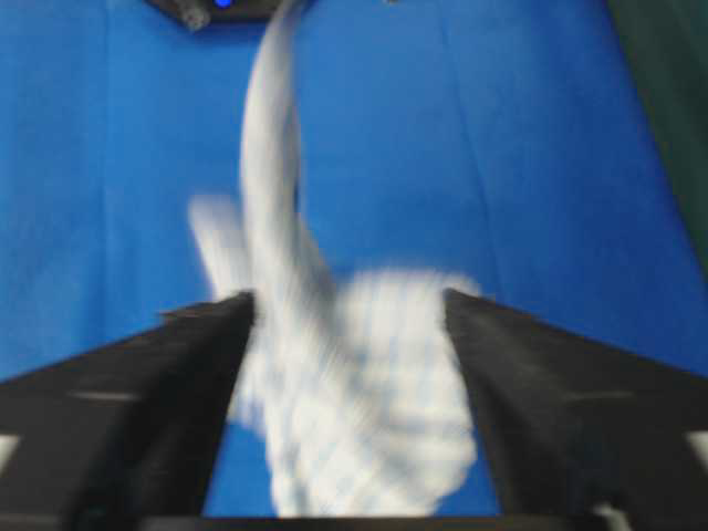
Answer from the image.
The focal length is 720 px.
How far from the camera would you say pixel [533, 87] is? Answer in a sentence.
From the viewpoint of this photo, pixel [533, 87] is 579 mm away.
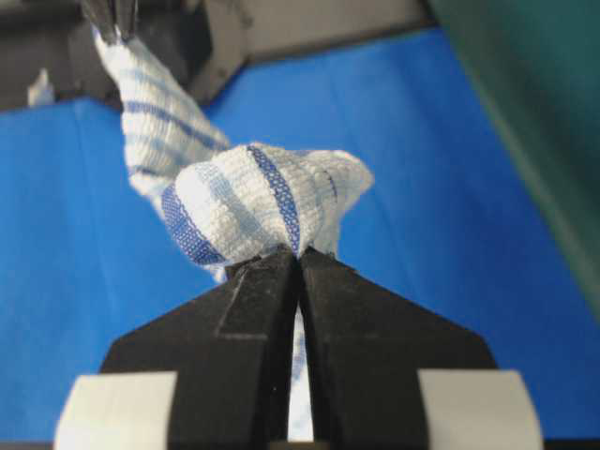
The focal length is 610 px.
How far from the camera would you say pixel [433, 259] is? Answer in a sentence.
From the viewpoint of this photo, pixel [433, 259] is 570 mm away.
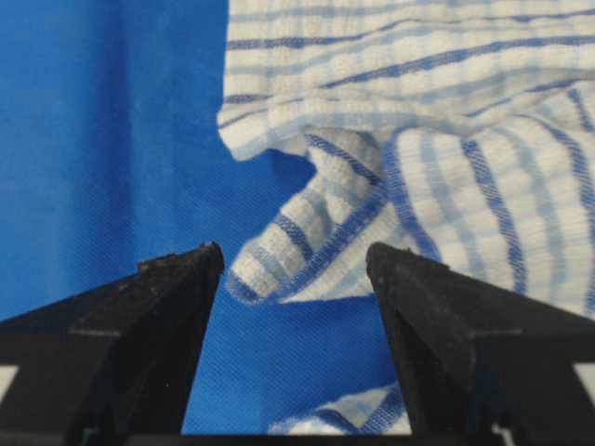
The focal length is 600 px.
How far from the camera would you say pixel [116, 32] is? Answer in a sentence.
From the viewpoint of this photo, pixel [116, 32] is 247 mm away.
